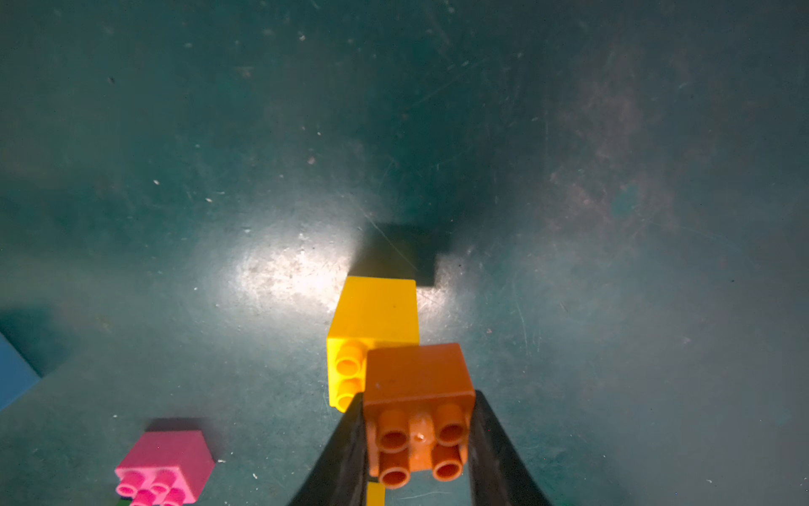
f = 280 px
Prompt: Check whether the orange square brick at (419, 391) measures more than 6 centimeters from side to side. Yes or no?
Response: no

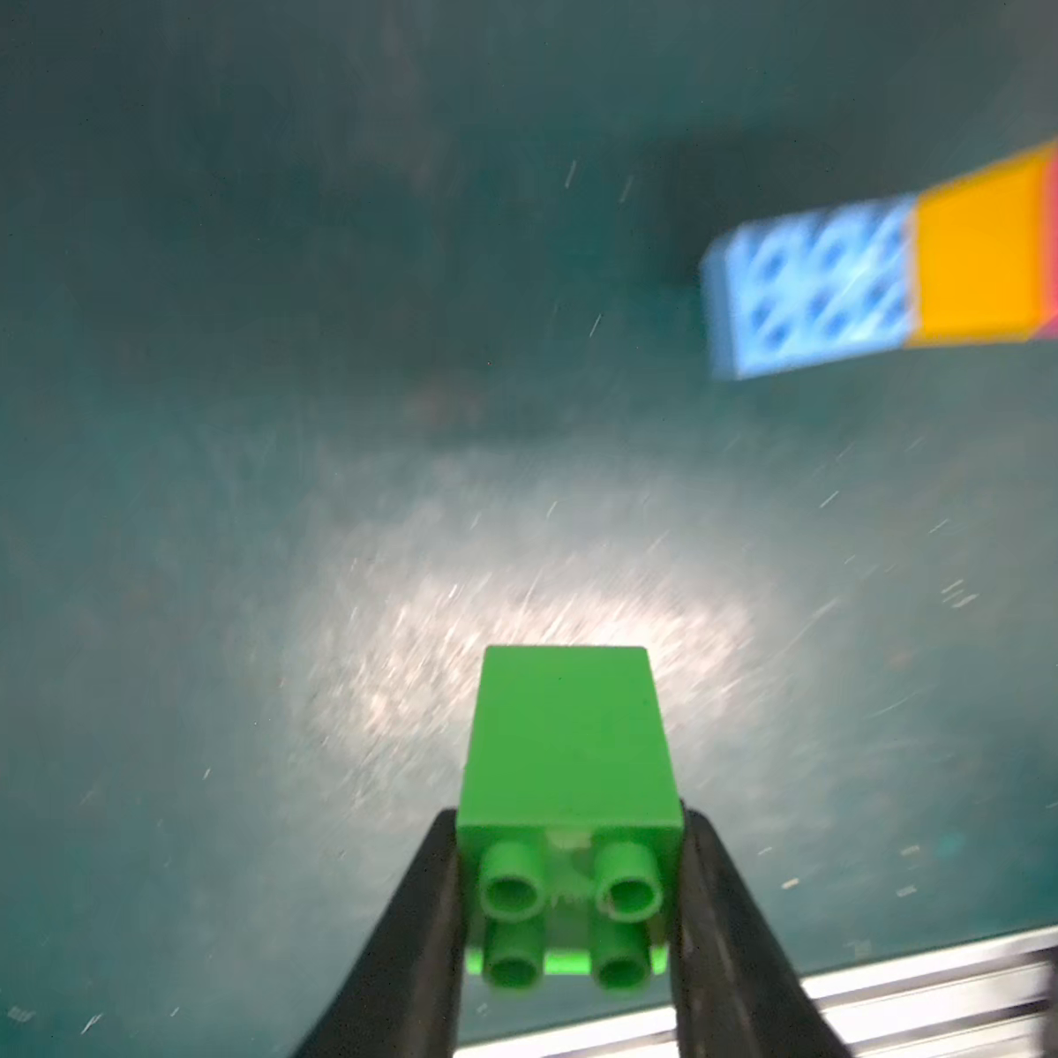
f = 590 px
Prompt: Check whether the green brick at (569, 818) measures more than 7 centimeters from side to side. Yes or no?
Response: no

